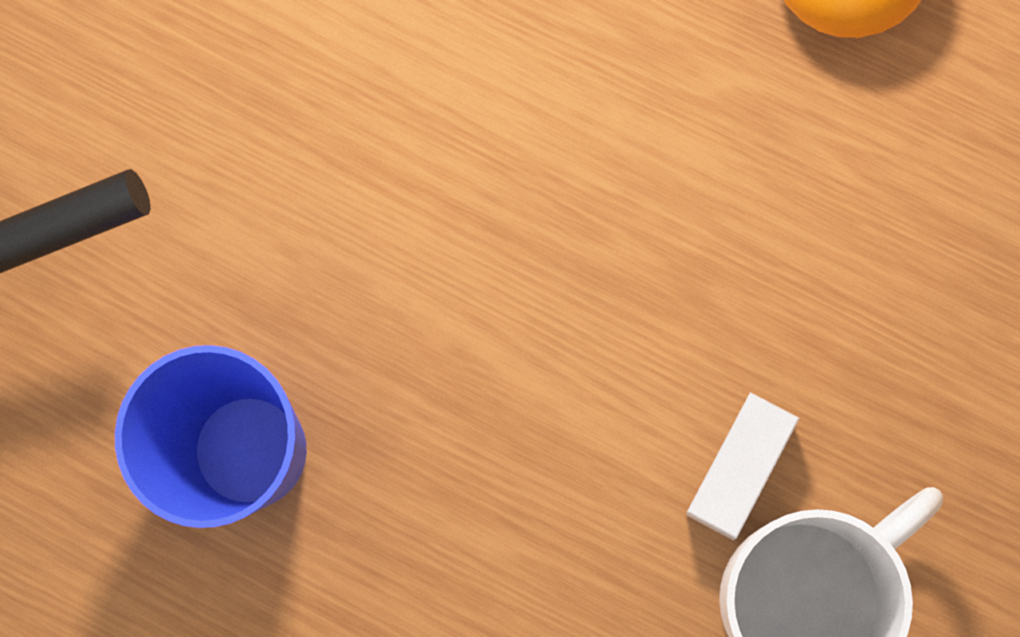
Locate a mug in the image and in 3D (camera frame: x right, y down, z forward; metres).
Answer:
(824,575), at (0.148, 0.121, 0.957)

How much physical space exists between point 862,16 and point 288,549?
1.218ft

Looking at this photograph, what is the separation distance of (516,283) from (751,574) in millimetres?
180

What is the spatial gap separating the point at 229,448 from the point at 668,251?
0.767 feet

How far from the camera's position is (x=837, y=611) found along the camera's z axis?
95.4 cm

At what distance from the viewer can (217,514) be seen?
2.998 ft

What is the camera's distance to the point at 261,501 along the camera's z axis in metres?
0.89

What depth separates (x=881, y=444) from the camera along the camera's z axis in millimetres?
967

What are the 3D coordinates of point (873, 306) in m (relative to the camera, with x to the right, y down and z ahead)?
(0.175, -0.006, 0.976)

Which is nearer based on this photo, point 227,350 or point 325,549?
point 227,350

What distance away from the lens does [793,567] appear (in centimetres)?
95.8

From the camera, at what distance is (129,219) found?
0.89 m

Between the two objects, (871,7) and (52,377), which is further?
(52,377)

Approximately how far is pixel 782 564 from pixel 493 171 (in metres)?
0.24

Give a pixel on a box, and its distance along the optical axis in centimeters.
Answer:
(742, 467), 93.2 centimeters

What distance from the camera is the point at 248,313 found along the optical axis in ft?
3.27

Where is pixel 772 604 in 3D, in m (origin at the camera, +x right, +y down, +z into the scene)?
(0.124, 0.135, 0.957)

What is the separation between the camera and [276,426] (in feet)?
3.23
